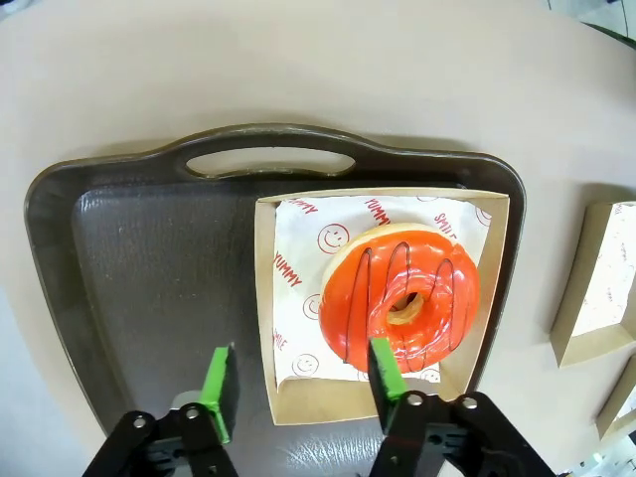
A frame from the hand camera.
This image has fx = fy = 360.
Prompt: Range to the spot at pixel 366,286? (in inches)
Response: It's 7.0 inches away.

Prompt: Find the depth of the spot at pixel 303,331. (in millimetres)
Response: 215 millimetres, roughly.

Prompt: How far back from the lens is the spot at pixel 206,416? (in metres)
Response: 0.091 metres, roughly.

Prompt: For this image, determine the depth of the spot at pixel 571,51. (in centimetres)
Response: That's 17.7 centimetres.

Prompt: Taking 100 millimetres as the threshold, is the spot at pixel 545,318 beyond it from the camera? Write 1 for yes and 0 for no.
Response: 1

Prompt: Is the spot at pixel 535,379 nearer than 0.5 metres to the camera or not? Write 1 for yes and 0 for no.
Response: 1

